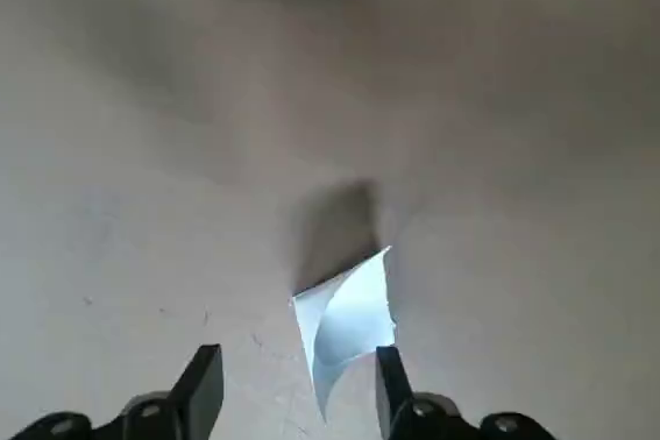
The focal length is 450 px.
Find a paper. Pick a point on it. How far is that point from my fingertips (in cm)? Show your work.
Where the fingertips would meet: at (301, 363), depth ≈ 15.6 cm
Paper: at (343, 319), depth ≈ 21.6 cm
Ahead = object depth - fingertip depth = 21.6 - 15.6 = 6.0 cm
Right of the fingertips ≈ 1.7 cm
Down from the fingertips ≈ 0.0 cm
Distance = sqrt(ahead^2 + right^2 + down^2) = sqrt(6.0^2 + 1.7^2 + 0.0^2) = 6.2 cm
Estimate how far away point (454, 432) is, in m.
0.099
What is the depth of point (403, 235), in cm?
21.3
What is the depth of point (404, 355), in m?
0.235
